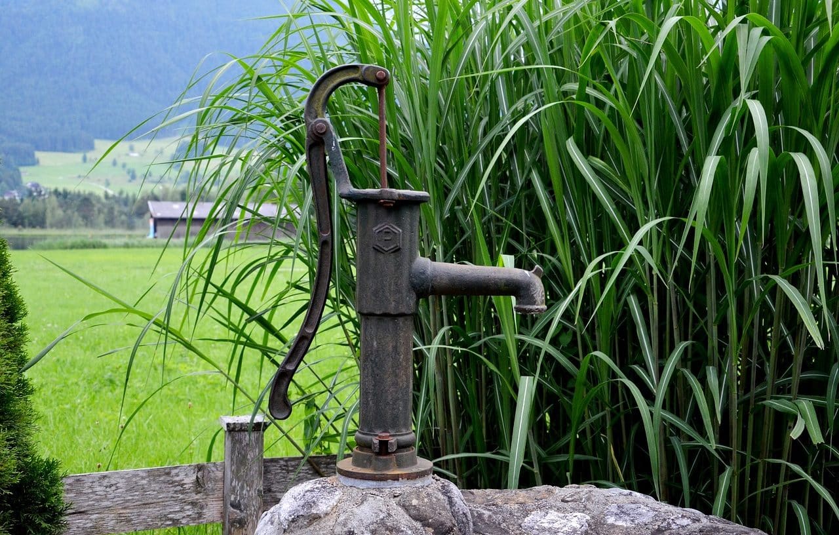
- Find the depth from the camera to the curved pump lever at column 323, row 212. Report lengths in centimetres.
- From the viewpoint of this photo, the curved pump lever at column 323, row 212 is 195.2 centimetres away.
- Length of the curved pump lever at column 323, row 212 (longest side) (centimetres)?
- The true length of the curved pump lever at column 323, row 212, not its pixel size, is 59.0 centimetres.
